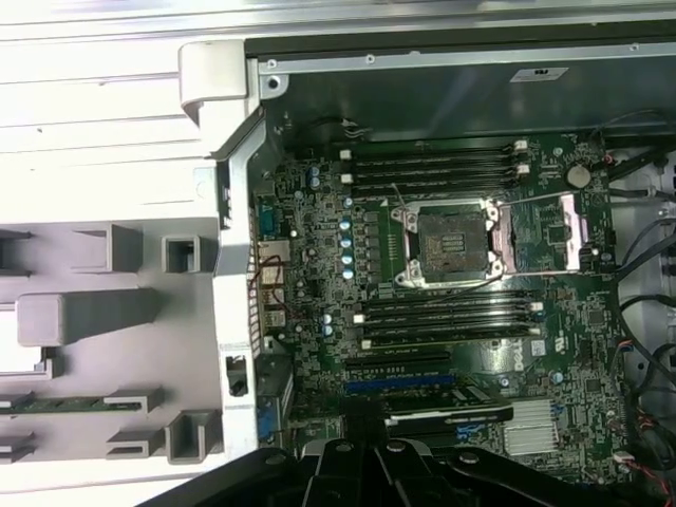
<question>The socket @ x=448, y=242 from the surface at x=636, y=167, distance?</question>
<answer>18.9 centimetres</answer>
<question>What distance separates the surface at x=55, y=32 from the surface at x=114, y=185?</question>
<answer>15.3 centimetres or so.</answer>
<question>Camera-wise, the socket @ x=448, y=242 or the surface at x=465, y=476, which is closer?</question>
<answer>That would be the surface at x=465, y=476.</answer>
<question>The surface at x=465, y=476 is how far from the surface at x=338, y=332?</question>
<answer>It comes to 25.1 centimetres.</answer>
<question>Any idea how far the surface at x=210, y=252 is from the surface at x=587, y=353?</question>
<answer>It comes to 33.8 centimetres.</answer>
